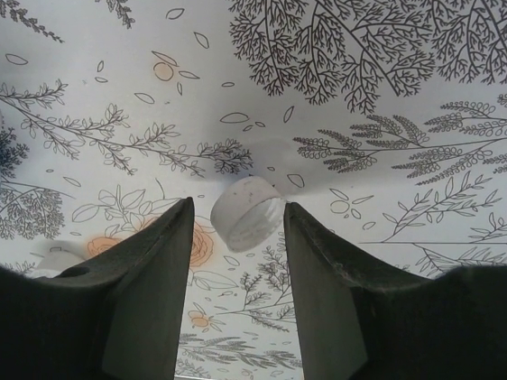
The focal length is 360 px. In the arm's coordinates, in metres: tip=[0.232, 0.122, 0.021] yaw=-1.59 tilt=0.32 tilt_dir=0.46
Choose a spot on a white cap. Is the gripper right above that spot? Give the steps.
White cap: pixel (248, 210)
Spot straight below the gripper: (237, 207)
Gap right in the picture: about 0.005 m
Gap up in the picture: about 0.004 m
Picture right, in the arm's axes = (cos(yaw), sin(yaw)) = (cos(-1.59), sin(-1.59)) = (-0.019, -1.000)
Picture up, in the arm's axes = (-sin(yaw), cos(yaw)) = (1.000, -0.019)
Move = gap right * picture right + gap up * picture up = 0.005 * (-0.019, -1.000) + 0.004 * (1.000, -0.019) = (0.004, -0.005) m
Goal = tip + move = (0.232, 0.122) + (0.004, -0.005) = (0.236, 0.117) m
Distance to move = sqrt(0.004^2 + (-0.005)^2) = 0.006 m
Lined up (within 0.02 m)? 0.006 < 0.02, so yes
